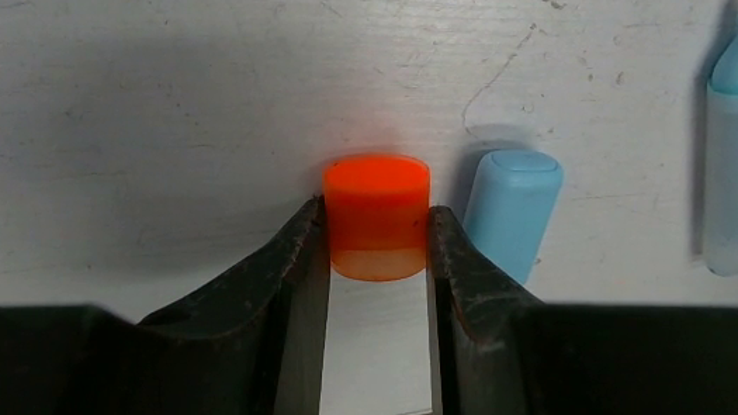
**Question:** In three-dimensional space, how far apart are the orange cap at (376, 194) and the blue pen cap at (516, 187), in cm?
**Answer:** About 3.8 centimeters

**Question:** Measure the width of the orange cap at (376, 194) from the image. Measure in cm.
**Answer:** About 2.4 centimeters

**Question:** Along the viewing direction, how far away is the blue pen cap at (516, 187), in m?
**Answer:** About 0.141 meters

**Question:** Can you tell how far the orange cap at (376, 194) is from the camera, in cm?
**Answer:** About 12.8 centimeters

